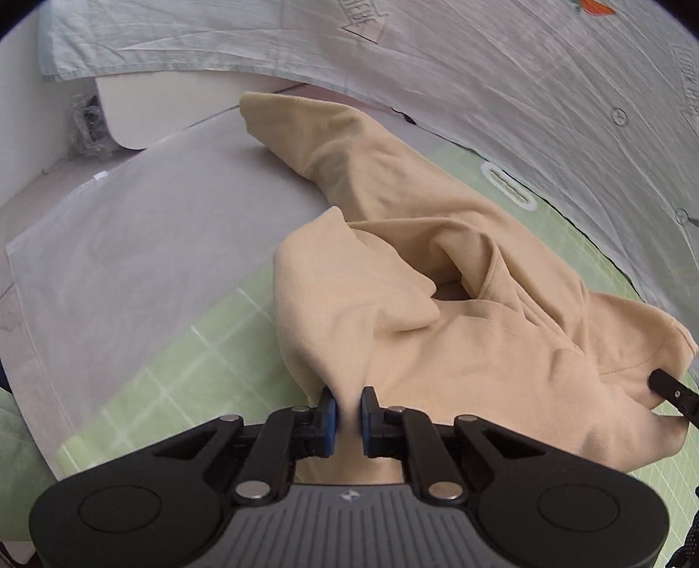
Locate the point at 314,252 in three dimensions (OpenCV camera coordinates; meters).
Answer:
(-0.018, -0.034, 0.167)

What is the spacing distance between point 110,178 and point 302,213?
0.22 metres

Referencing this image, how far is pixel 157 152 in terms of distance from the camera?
0.28 metres

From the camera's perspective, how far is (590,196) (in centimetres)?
38.3

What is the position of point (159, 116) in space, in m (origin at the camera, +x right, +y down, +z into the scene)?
(-0.211, -0.226, 0.268)

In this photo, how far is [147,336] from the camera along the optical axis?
204 millimetres

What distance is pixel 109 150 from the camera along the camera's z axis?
26.0cm

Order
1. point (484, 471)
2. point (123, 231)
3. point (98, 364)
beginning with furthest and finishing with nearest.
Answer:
1. point (123, 231)
2. point (98, 364)
3. point (484, 471)

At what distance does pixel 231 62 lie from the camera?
11.05 inches

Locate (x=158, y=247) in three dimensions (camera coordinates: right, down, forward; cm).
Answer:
(-15.8, -5.9, 23.6)

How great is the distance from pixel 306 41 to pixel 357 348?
40.6 cm

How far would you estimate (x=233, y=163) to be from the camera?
0.29 metres

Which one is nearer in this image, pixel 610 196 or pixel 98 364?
pixel 98 364

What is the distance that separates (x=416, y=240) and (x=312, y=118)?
0.15 metres

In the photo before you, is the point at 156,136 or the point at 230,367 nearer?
the point at 230,367

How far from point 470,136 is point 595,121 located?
202 mm

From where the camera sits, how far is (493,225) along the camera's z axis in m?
0.22

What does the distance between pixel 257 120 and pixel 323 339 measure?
25.7 centimetres

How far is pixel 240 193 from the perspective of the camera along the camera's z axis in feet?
0.92

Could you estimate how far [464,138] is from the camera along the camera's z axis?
1.339 ft

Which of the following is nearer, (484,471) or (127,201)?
(484,471)

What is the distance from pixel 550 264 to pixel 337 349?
0.647 ft

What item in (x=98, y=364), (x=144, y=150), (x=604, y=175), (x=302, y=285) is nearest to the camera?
(x=302, y=285)
